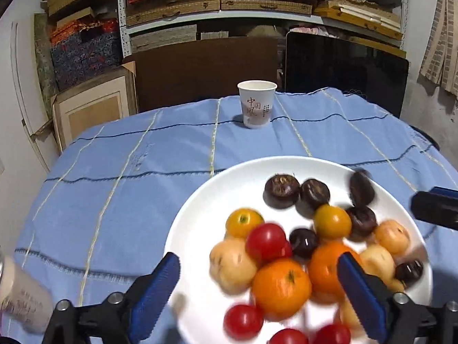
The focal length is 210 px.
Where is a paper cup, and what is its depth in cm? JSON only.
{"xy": [257, 104], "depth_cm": 35.2}
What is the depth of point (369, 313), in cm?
7.0
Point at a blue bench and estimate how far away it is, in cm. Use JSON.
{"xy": [124, 164], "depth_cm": 31.1}
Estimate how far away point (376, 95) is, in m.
1.201
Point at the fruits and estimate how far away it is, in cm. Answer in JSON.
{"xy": [288, 247], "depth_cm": 16.3}
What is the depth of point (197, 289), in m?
0.159
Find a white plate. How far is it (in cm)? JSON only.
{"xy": [206, 208], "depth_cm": 21.1}
